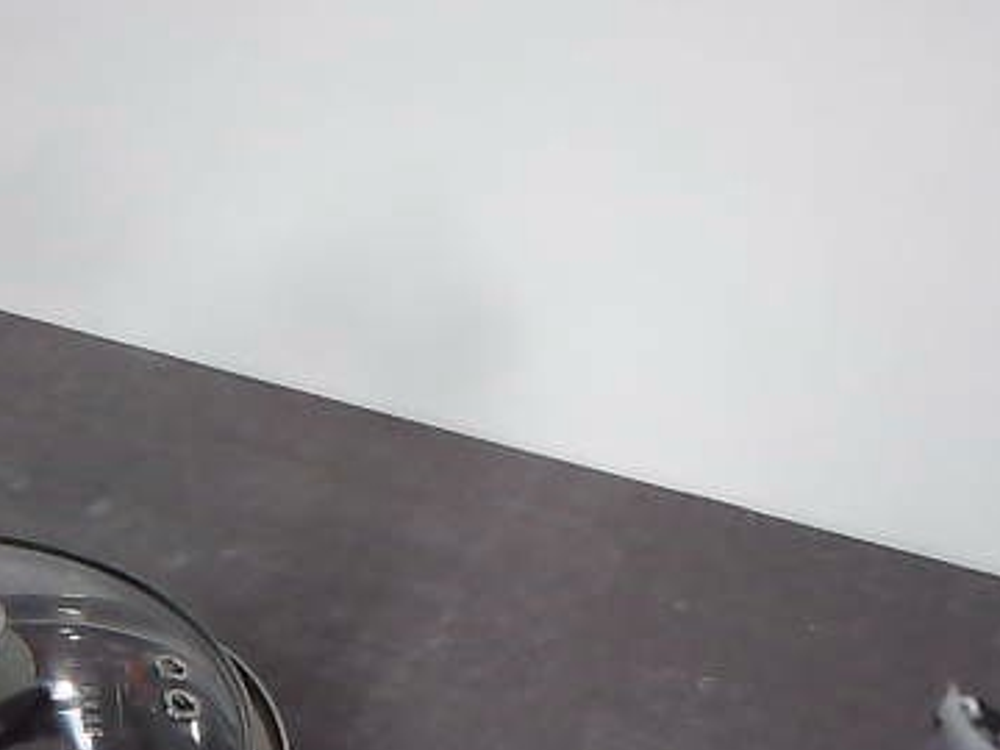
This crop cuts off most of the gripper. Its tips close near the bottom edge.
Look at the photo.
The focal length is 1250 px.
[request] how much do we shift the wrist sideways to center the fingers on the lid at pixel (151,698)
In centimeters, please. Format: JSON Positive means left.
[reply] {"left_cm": 15.1}
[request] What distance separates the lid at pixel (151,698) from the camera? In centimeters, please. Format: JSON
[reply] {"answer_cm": 54.1}
